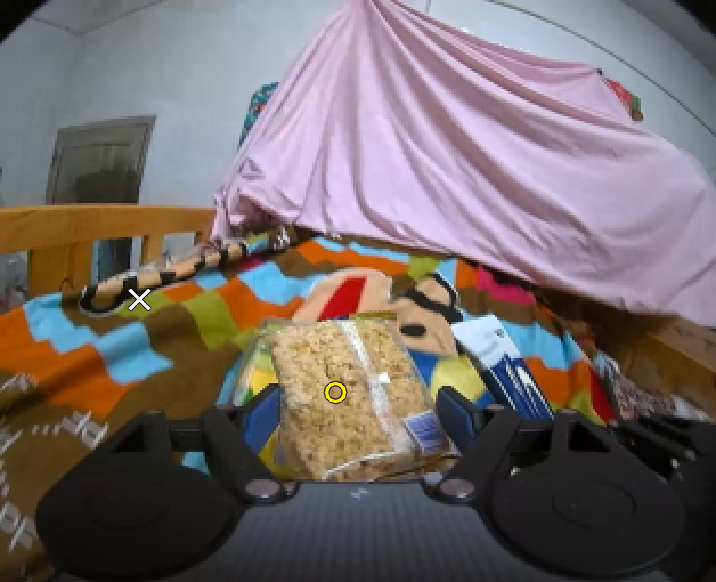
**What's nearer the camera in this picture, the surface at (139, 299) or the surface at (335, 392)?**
The surface at (335, 392)

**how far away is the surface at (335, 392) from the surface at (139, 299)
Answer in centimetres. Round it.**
~39 cm

